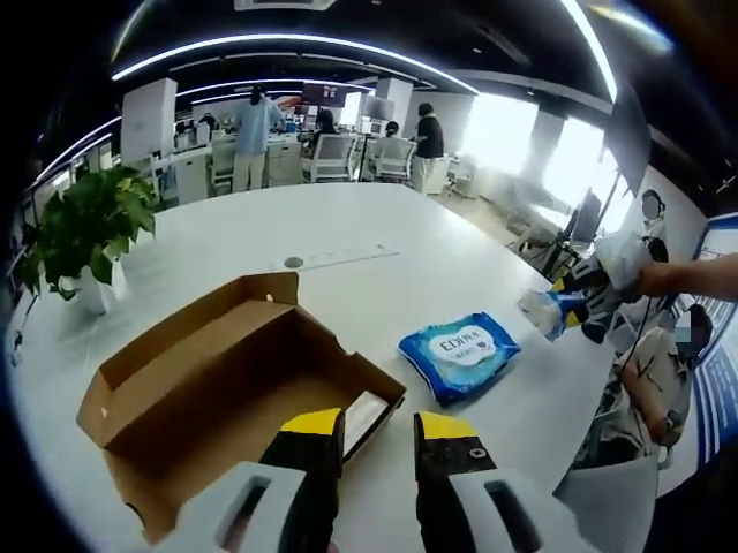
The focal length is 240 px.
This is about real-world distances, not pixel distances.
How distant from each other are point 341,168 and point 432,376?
254.8cm

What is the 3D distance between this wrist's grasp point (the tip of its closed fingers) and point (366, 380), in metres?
0.12

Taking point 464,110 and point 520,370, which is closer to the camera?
point 520,370

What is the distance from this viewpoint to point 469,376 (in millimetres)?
288

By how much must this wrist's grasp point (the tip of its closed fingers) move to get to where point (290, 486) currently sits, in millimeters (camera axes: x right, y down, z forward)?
(-23, 3, -74)

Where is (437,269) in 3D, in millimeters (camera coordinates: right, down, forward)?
(134, -71, 551)

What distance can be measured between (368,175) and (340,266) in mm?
2834

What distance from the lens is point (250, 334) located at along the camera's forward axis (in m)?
0.22

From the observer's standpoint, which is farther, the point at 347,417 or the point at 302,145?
the point at 302,145

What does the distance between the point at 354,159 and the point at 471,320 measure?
2930 millimetres

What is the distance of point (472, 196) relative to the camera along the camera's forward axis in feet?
12.74

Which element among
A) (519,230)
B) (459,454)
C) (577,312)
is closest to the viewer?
(459,454)

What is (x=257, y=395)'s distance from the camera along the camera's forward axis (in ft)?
0.83

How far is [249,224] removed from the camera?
57.7 cm

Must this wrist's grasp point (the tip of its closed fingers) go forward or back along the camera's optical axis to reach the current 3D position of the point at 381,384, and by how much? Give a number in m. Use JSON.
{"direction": "forward", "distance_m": 0.105}

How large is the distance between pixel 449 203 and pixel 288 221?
10.873ft

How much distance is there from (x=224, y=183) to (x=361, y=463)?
3.10 m

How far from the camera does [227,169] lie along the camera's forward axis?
7.040ft

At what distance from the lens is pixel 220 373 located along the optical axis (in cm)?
20.2

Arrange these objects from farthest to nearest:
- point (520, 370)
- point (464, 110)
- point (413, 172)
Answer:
point (464, 110), point (413, 172), point (520, 370)

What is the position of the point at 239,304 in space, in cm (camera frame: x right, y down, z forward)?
(-22.1, 0.8, 33.7)

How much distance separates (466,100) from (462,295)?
5.21 metres

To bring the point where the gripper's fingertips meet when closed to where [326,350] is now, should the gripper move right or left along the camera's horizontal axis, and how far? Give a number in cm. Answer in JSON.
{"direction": "left", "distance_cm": 5.6}

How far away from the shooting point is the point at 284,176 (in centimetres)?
238.3

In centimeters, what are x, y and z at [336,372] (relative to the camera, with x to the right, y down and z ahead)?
(-5.1, 8.6, 27.3)

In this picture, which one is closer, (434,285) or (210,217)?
(434,285)

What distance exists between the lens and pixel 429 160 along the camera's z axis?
111.43 inches
